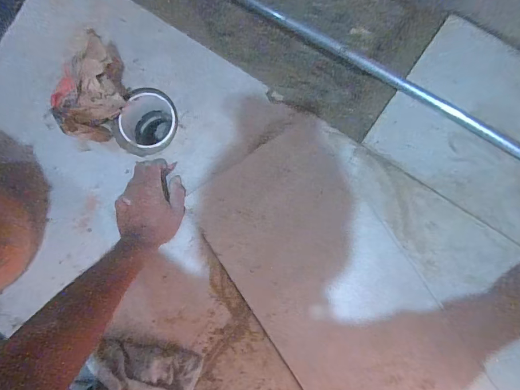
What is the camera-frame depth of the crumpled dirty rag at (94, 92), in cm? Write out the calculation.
Edge pixels: (114, 44), (68, 135)
Actual size across the view ≈ 15.4 cm
Size in the image = √((114 − 68)² + (135 − 44)²) = 102 px
Focal length ≈ 340 px
Depth = focal length × actual size / size in the image = 340 × 15.4 / 102 = 51.3 cm
